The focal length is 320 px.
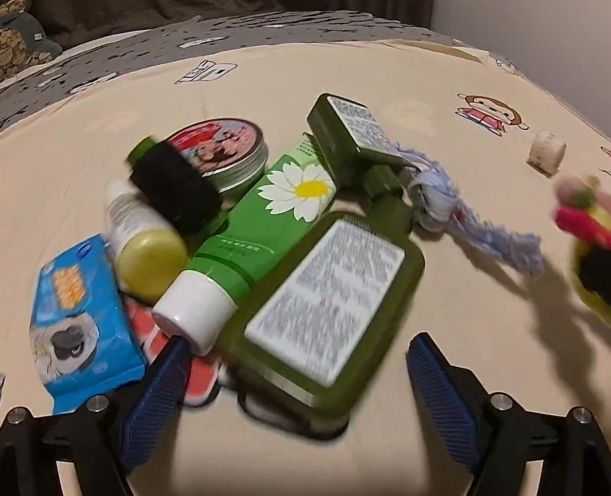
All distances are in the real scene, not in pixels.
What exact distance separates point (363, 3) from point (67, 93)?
4.829ft

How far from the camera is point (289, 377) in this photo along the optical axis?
0.081 meters

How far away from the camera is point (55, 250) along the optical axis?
5.73 inches

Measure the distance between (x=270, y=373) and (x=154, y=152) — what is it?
0.338 ft

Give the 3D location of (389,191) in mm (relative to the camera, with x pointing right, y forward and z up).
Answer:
(40, 148, 27)

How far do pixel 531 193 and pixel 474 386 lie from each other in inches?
7.32

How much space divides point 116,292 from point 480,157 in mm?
256

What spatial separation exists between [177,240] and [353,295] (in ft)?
0.239

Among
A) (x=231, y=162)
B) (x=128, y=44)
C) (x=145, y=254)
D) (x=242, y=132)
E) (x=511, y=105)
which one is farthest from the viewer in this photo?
(x=128, y=44)

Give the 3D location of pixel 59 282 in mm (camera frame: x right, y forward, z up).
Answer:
(-106, 106, -15)

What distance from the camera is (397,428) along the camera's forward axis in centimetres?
9.4

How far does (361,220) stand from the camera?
12.4 centimetres

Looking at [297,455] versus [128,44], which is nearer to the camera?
[297,455]

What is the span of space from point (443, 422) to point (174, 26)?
103.6cm

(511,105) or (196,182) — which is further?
(511,105)

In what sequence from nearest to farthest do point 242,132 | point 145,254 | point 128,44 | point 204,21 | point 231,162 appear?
1. point 145,254
2. point 231,162
3. point 242,132
4. point 128,44
5. point 204,21

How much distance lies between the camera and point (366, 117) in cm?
18.2

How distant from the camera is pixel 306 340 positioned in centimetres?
8.8

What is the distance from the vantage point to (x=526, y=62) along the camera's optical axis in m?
0.985

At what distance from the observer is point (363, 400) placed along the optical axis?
10.1 centimetres

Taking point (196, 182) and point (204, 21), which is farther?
point (204, 21)

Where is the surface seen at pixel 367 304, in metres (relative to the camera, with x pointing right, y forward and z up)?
(0.020, 0.099, -0.018)

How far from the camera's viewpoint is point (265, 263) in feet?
0.402
